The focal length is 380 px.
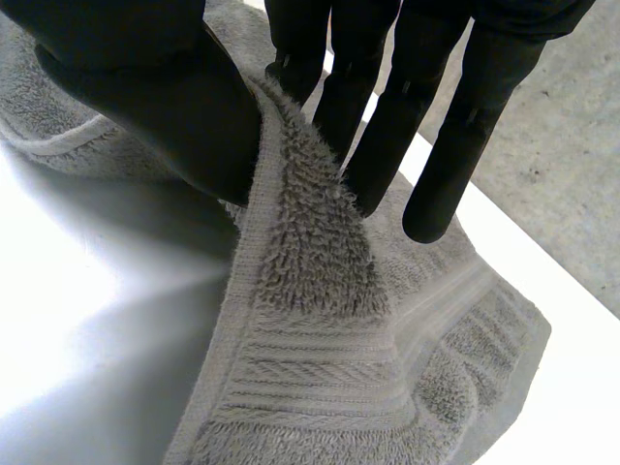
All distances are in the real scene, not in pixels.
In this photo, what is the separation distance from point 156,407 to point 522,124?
63.7 cm

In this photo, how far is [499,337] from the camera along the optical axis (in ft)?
1.00

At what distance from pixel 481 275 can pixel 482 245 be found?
0.287 feet

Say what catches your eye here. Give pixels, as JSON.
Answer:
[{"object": "grey towel", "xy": [320, 320]}]

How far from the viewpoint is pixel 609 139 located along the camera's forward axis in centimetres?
52.4

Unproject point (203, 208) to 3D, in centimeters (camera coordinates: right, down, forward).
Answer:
(-6.3, -1.3, 23.3)

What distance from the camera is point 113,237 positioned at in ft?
0.65

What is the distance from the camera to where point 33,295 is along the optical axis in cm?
16.8

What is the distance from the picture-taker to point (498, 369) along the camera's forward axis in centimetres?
27.6

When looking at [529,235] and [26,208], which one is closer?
[26,208]

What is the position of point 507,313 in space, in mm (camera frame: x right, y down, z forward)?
(179, 75, 339)

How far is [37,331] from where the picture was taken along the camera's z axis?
0.528ft

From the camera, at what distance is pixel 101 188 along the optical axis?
7.90 inches

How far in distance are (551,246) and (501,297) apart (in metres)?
0.31

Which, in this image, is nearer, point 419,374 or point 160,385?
point 160,385

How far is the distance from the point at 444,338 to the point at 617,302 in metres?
0.45

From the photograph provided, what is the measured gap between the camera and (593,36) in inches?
20.47

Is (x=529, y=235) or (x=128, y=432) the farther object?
(x=529, y=235)
